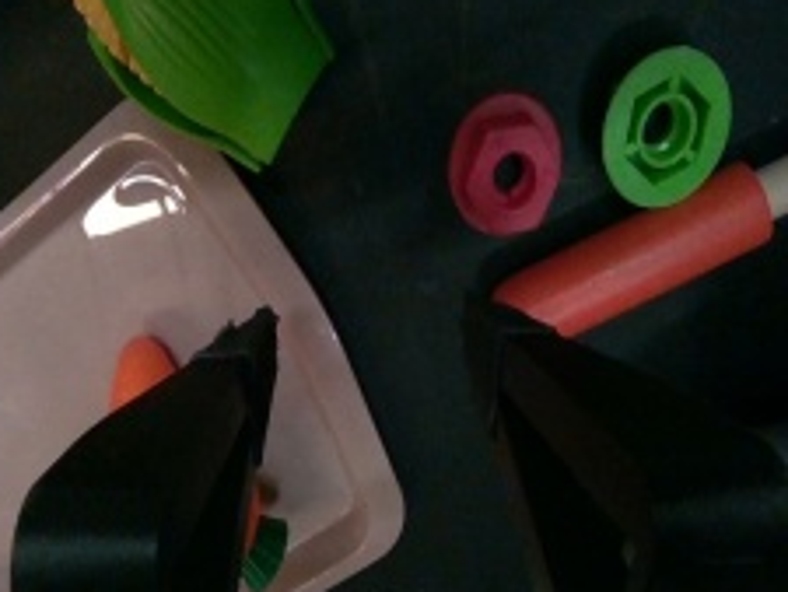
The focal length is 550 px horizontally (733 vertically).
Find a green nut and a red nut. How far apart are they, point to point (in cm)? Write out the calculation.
Green nut: at (667, 124), depth ≈ 15.8 cm
Red nut: at (506, 152), depth ≈ 15.9 cm
Gap in the image plane ≈ 4.7 cm
Depth gap = 15.9 − 15.8 = 0.1 cm
Distance = √(gap in the image plane² + depth gap²) = √(4.7² + 0.1²) = 4.7 cm
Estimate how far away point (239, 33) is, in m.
0.13
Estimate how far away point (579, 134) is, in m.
0.17
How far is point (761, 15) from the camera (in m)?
0.16
